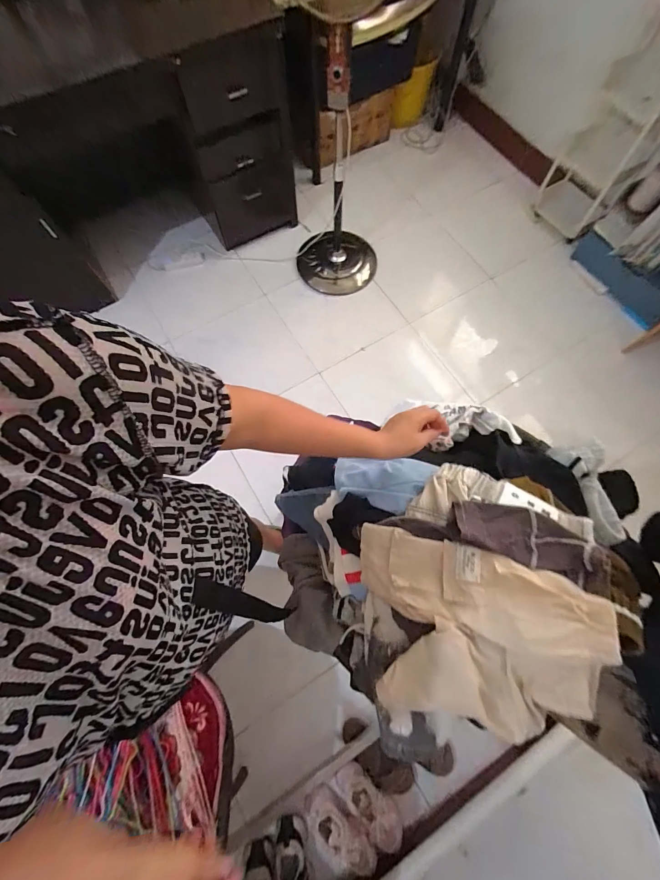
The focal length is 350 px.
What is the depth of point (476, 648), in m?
0.484
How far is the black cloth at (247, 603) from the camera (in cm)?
52.4
